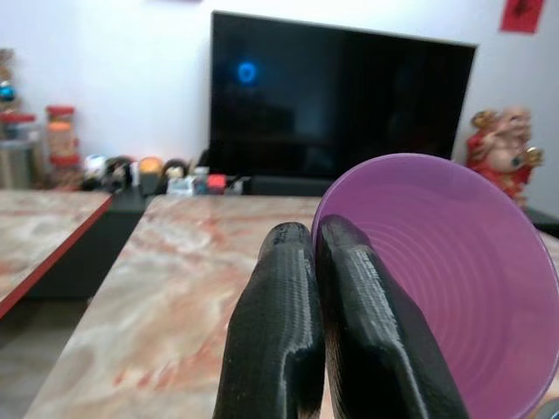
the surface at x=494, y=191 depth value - 11.7 centimeters
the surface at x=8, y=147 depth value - 113.5 centimeters
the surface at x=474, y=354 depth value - 11.1 centimeters
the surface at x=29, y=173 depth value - 118.6 centimeters
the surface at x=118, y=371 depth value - 32.4 centimeters
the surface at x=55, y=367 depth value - 32.2 centimeters
